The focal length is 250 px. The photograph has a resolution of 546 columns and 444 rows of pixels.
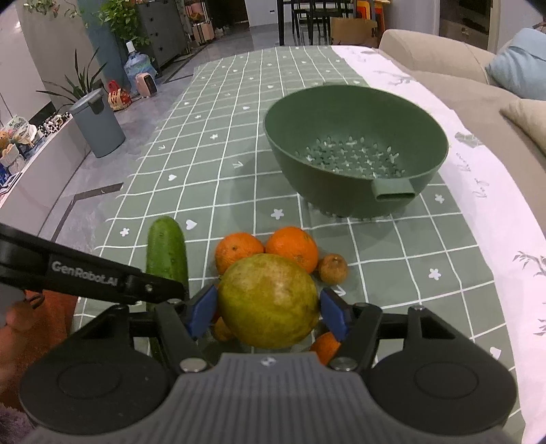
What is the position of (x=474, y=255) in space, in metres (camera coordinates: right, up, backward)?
(0.216, -0.026, -0.204)

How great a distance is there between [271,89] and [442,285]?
1.612ft

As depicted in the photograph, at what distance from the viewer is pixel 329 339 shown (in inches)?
6.11

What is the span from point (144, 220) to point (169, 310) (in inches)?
9.99

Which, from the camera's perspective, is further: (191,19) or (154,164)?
(191,19)

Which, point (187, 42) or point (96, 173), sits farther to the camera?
point (187, 42)

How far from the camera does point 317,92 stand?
29.9 centimetres

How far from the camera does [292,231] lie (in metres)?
0.21

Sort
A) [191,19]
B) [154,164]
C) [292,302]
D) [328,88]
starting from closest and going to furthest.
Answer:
[292,302], [328,88], [154,164], [191,19]

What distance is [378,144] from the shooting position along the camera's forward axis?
316 mm

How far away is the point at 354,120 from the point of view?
0.32m

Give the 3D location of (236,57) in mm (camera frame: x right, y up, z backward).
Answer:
(-117, 603, -742)

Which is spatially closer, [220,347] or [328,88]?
[220,347]

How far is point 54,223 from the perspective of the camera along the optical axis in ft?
3.35

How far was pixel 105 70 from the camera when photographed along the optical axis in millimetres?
1735

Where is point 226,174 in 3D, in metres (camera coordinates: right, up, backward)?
(-0.057, 0.073, -0.330)

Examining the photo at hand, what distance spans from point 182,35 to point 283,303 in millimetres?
4056

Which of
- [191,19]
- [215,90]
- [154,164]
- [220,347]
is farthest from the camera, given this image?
[191,19]

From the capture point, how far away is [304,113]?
30.9 cm

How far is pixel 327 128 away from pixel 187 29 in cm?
440.8

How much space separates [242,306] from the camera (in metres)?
0.13

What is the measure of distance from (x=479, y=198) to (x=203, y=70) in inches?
31.90

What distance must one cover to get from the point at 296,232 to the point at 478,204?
0.806 feet
